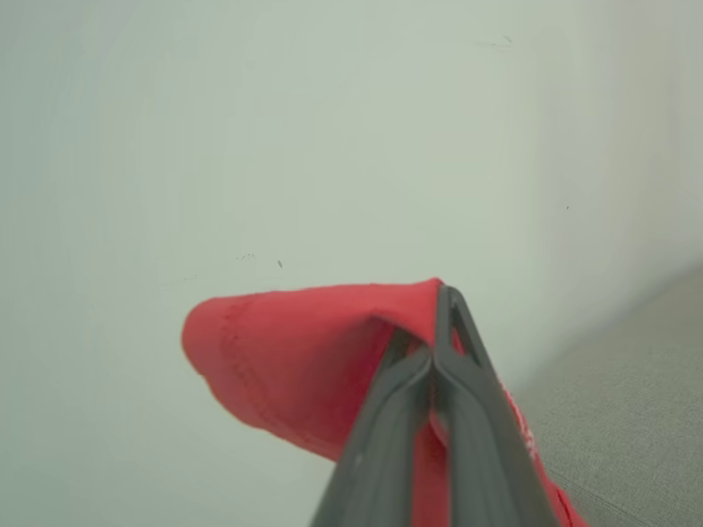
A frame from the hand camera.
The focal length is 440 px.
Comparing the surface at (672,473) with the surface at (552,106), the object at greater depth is the surface at (552,106).
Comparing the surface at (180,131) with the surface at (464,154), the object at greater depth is the surface at (464,154).
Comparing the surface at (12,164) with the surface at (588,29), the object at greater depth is the surface at (588,29).
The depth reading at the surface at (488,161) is 71 centimetres.
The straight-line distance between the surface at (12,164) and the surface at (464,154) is 55 centimetres.
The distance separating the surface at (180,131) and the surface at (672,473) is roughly 64 centimetres.
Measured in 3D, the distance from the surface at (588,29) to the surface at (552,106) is 19 centimetres.
